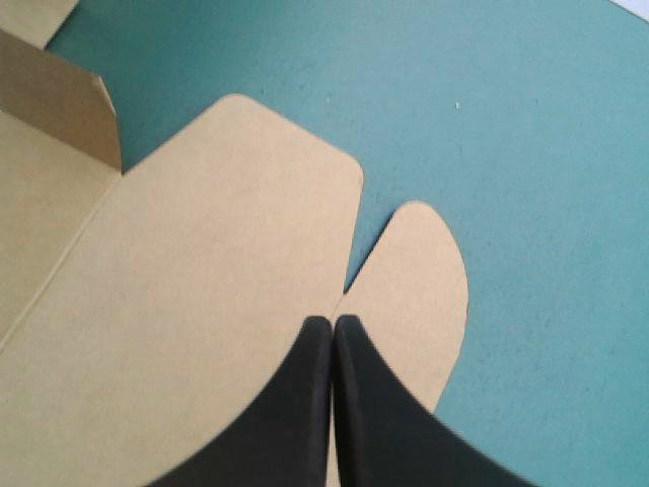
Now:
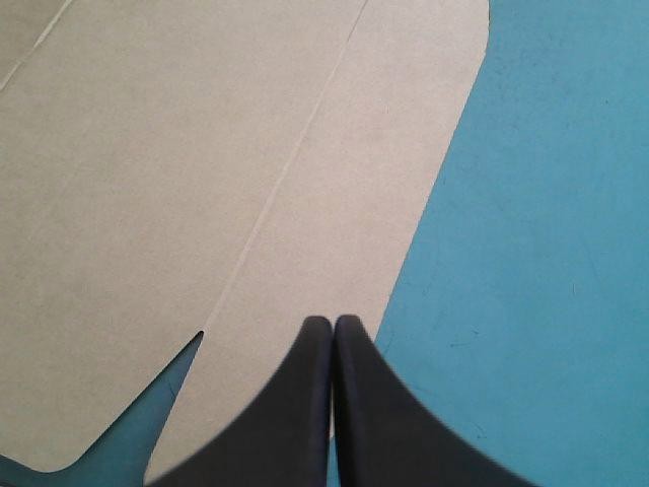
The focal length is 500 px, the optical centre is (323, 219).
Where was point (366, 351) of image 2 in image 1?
on the gripper
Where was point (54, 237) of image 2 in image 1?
out of view
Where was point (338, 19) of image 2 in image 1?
hidden
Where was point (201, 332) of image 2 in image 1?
out of view
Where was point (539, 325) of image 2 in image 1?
out of view
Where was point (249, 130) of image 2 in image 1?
hidden
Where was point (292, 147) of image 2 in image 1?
hidden
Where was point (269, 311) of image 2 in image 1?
out of view
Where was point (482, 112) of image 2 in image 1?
[461, 409]
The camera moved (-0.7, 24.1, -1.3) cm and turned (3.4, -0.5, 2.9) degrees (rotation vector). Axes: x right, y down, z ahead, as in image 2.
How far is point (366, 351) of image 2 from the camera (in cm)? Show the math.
Match in image 1: it moves with the camera, so can't triangulate
Depth: about 9.9 cm
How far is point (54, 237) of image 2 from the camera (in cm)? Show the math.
Match in image 1: out of view, so can't triangulate
Depth: about 30.6 cm
